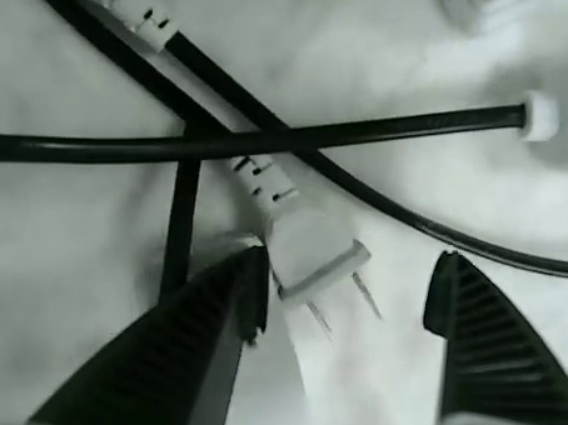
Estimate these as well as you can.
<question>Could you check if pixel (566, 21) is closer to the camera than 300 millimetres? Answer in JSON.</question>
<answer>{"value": true}</answer>
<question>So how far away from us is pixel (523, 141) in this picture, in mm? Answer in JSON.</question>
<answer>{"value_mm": 139}</answer>
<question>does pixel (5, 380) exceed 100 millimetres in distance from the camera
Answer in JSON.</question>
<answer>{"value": true}</answer>
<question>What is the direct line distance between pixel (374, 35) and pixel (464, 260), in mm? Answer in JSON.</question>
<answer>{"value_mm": 57}</answer>
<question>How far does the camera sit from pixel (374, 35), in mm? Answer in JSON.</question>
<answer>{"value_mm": 134}</answer>
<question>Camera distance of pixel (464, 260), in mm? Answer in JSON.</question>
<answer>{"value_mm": 121}</answer>
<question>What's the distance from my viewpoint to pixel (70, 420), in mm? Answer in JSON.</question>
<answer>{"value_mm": 85}</answer>
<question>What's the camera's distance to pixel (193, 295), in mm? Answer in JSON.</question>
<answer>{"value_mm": 115}</answer>
